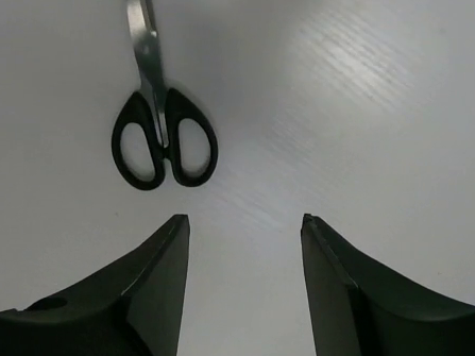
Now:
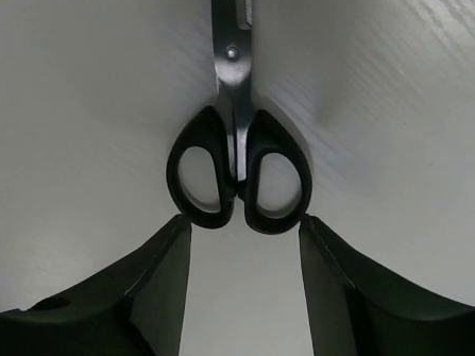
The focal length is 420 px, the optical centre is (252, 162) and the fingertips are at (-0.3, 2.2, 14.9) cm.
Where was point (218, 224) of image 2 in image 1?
[153, 186]
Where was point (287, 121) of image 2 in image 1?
[192, 96]
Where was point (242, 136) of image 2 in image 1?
[161, 109]
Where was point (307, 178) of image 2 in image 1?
[213, 138]
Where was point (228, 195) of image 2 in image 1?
[159, 160]
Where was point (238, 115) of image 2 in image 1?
[157, 95]
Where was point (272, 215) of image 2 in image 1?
[193, 174]
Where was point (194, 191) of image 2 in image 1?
[134, 162]
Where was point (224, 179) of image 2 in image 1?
[155, 147]
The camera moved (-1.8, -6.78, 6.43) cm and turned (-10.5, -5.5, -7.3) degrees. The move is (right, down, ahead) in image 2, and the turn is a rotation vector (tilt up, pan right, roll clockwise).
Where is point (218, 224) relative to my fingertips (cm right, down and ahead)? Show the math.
Same point in image 1: (153, 186)
Lens distortion: small
Corrected for the turn = (153, 186) rotated by (10.5, 5.5, 7.3) degrees = (197, 99)
Disparity in y = 99 - 224 = -125 px
Pixels from centre = 99 - 162 = -63 px
Depth = (focal length × move down - pixels from centre × move ahead) / disparity = (420 × (-6.78) - (-63) × 6.43) / (-125) = (-2847.6 - (-405.09)) / (-125) = -2442.51 / (-125) = 19.5 cm
Right of the camera = (x - centre x) × depth / focal length = (218 - 252) × 19.5 / 420 = -1.6 cm
Down from the camera = (y - centre y) × depth / focal length = (224 - 162) × 19.5 / 420 = 2.9 cm
From the fingertips = (right, down, depth) - fingertips = (-1.6, 2.9, 19.5) - (-0.3, 2.2, 14.9) = (-1.3, 0.7, 4.6) cm
Would closing now pinch that exact spot? no
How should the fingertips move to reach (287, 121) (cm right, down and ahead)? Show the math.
Same point in image 1: (192, 96)
Lens distortion: small
Corrected for the turn = (192, 96) rotated by (10.5, 5.5, 7.3) degrees = (245, 10)
Disparity in y = 10 - 121 = -111 px
Pixels from centre = 10 - 162 = -152 px
Depth = (focal length × move down - pixels from centre × move ahead) / disparity = (420 × (-6.78) - (-152) × 6.43) / (-111) = (-2847.6 - (-977.36)) / (-111) = -1870.24 / (-111) = 16.8 cm
Right of the camera = (x - centre x) × depth / focal length = (287 - 252) × 16.8 / 420 = 1.4 cm
Down from the camera = (y - centre y) × depth / focal length = (121 - 162) × 16.8 / 420 = -1.6 cm
From the fingertips = (right, down, depth) - fingertips = (1.4, -1.6, 16.8) - (-0.3, 2.2, 14.9) = (1.7, -3.8, 1.9) cm
Would closing now pinch that exact spot? no
